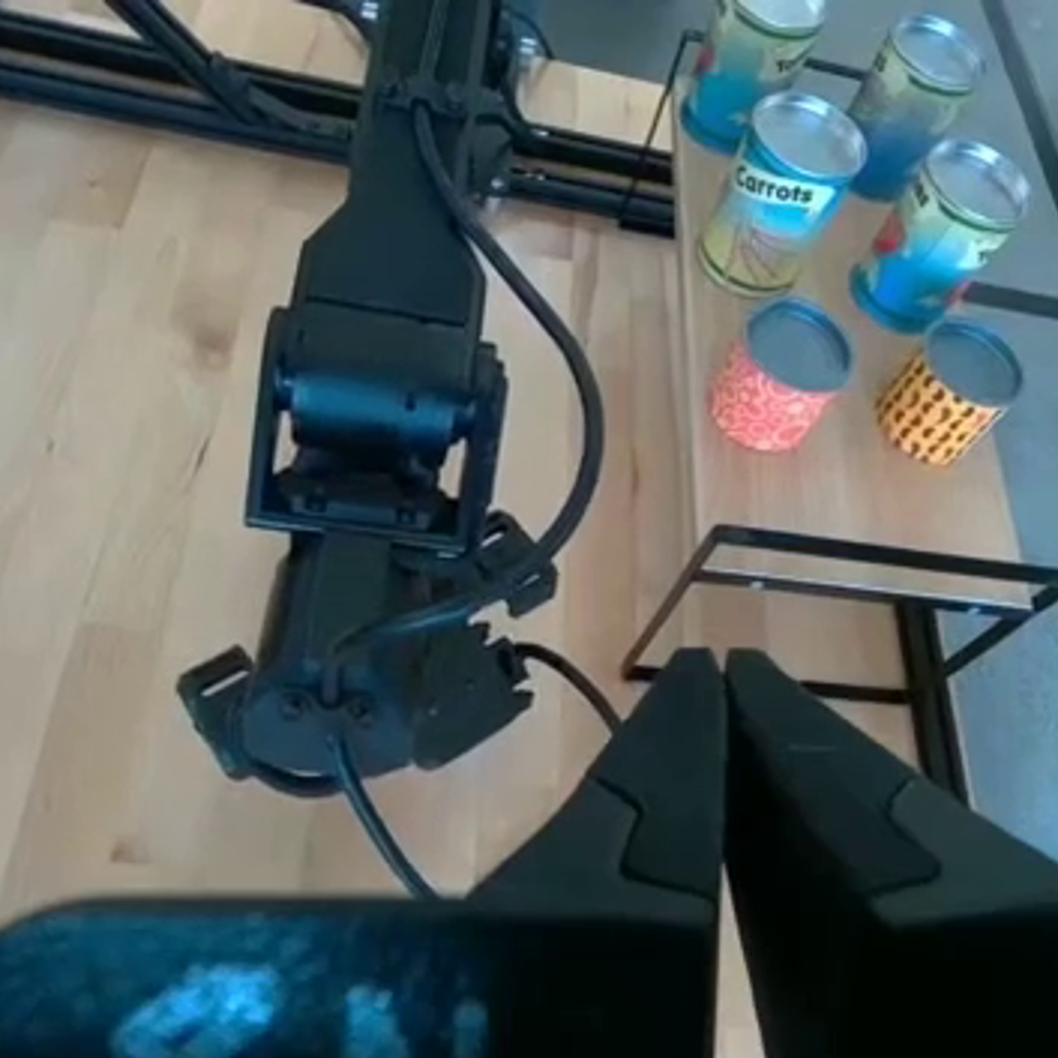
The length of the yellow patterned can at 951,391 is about 0.082 m.
